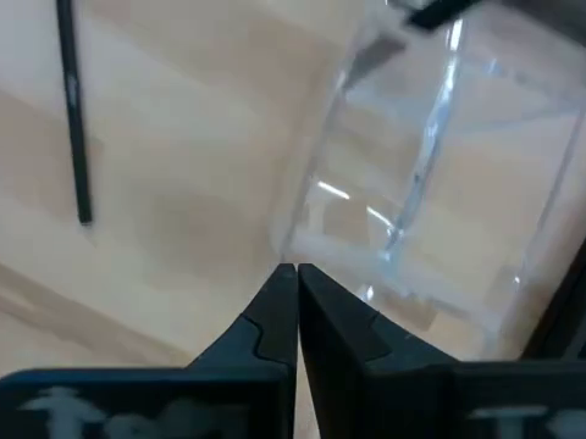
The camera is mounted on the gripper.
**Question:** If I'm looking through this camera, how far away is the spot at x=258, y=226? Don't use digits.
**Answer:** Nineteen centimetres.

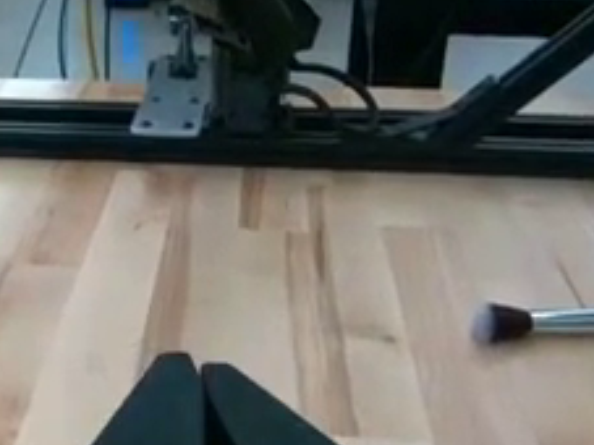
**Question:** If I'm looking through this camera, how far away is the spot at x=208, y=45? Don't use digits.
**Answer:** Sixty-two centimetres.

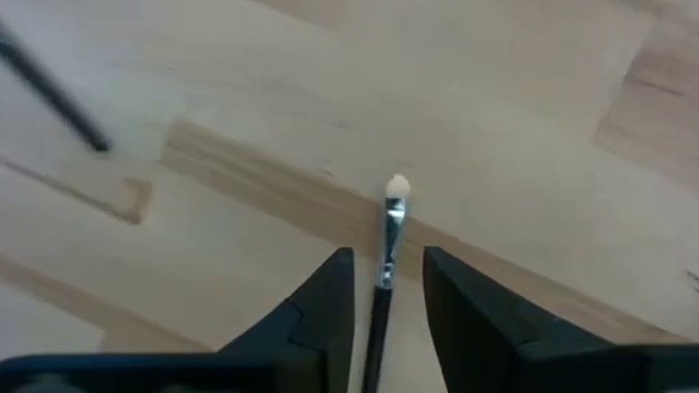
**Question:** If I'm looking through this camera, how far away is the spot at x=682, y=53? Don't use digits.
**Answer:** Twelve centimetres.

